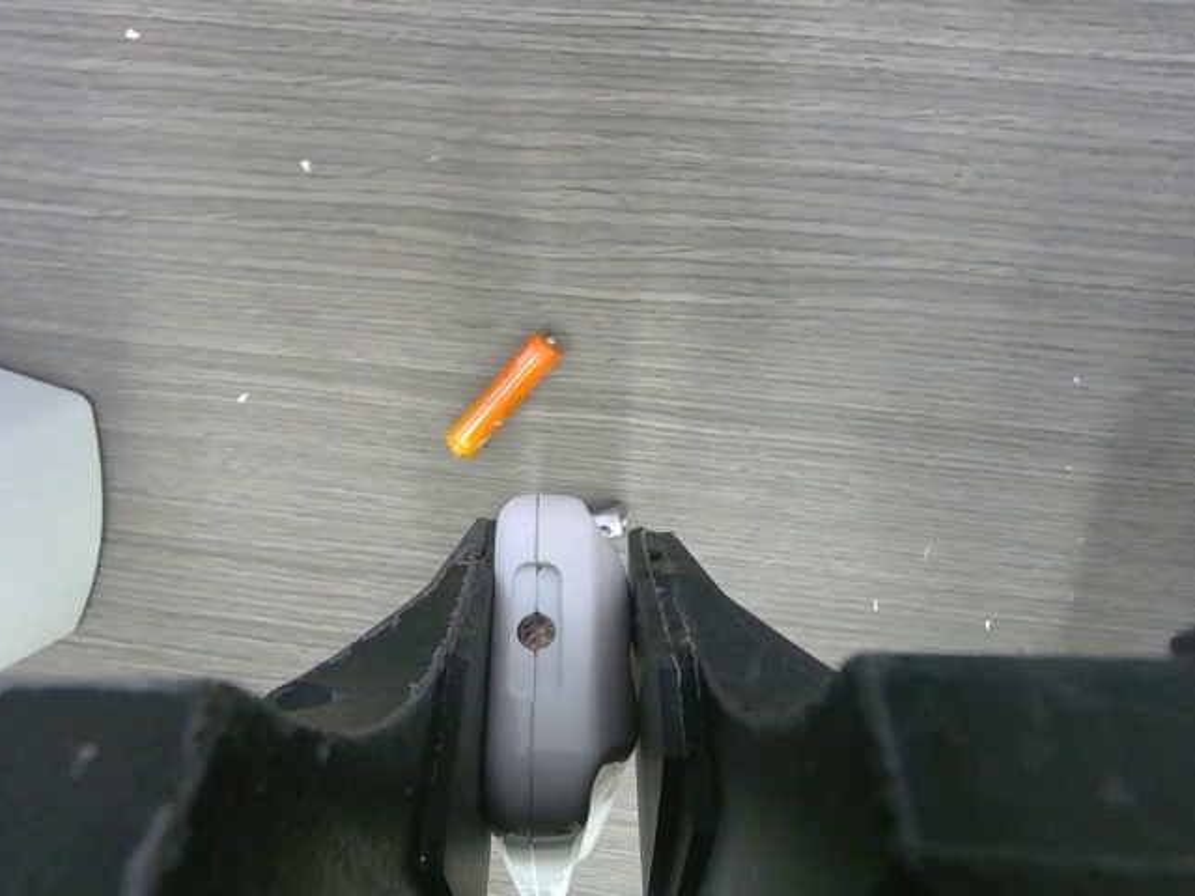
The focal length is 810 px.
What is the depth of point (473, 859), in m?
0.090
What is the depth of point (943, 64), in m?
0.196
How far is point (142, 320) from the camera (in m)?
0.241
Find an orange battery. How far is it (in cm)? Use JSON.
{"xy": [538, 355], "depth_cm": 22.2}
